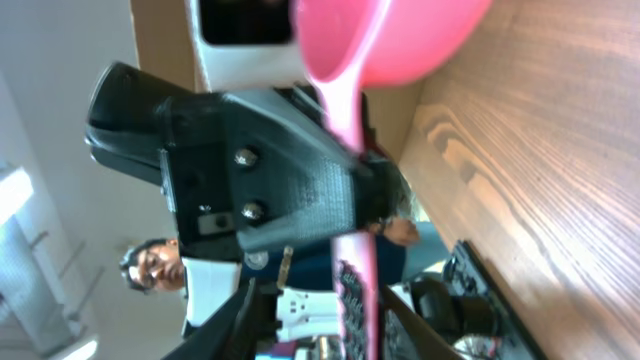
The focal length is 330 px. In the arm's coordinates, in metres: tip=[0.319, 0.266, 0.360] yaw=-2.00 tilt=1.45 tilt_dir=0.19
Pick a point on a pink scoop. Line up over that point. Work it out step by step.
Pink scoop: pixel (374, 41)
Going straight down, the gripper lands at: (351, 300)
Error right in the image: about 0.054 m
Error up in the image: about 0.046 m
Image right, in the arm's axes = (cos(yaw), sin(yaw)) = (cos(-2.00), sin(-2.00)) = (-0.416, -0.909)
Image up, in the arm's axes = (-sin(yaw), cos(yaw)) = (0.909, -0.416)
Move = error right * image right + error up * image up = 0.054 * (-0.416, -0.909) + 0.046 * (0.909, -0.416) = (0.019, -0.068) m
New position = tip + move = (0.319, 0.266) + (0.019, -0.068) = (0.338, 0.198) m
Distance to move = sqrt(0.019^2 + (-0.068)^2) = 0.071 m
Lined up already (within 0.02 m)? 0.071 >= 0.02, so no
